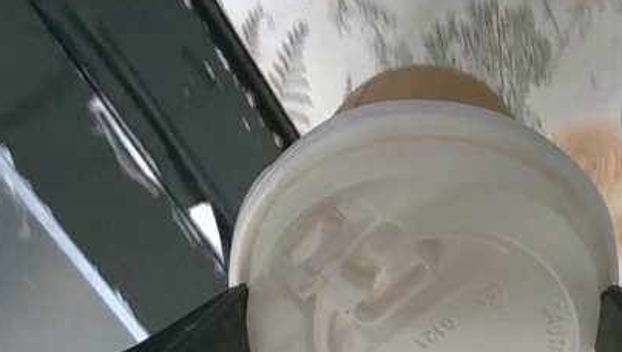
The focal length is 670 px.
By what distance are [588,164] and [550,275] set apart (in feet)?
0.590

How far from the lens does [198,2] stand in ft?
0.993

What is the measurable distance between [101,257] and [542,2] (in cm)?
24.3

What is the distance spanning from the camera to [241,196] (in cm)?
33.0

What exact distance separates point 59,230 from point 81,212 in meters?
0.017

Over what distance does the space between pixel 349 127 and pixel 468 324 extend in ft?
0.161

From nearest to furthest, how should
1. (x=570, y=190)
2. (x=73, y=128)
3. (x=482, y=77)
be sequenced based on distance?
(x=570, y=190), (x=482, y=77), (x=73, y=128)

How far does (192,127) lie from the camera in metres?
0.323

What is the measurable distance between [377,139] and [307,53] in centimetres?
17.8

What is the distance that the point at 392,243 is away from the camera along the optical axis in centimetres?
13.1

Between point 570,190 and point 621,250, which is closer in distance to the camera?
point 570,190

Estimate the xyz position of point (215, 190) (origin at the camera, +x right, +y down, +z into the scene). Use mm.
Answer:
(-44, 7, 331)

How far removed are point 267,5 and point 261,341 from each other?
0.607 ft

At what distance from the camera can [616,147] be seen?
284mm

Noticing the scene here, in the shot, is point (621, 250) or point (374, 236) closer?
point (374, 236)

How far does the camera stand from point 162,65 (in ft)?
1.034

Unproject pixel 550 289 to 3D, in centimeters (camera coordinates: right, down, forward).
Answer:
(4.9, 2.3, 13.1)

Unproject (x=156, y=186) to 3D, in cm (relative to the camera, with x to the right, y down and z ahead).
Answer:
(-7.1, 0.5, 33.3)

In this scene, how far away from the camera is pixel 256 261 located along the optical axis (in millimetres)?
139

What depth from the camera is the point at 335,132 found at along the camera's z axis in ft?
0.430

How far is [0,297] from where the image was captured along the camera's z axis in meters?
0.374

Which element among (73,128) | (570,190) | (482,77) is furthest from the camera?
(73,128)

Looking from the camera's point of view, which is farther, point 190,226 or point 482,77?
point 190,226
